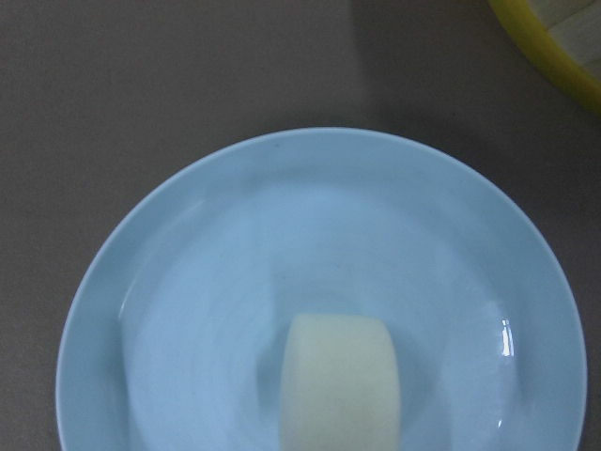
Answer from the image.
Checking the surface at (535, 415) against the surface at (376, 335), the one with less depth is the surface at (376, 335).
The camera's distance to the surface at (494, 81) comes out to 0.170 metres.
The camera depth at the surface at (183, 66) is 0.164 metres.
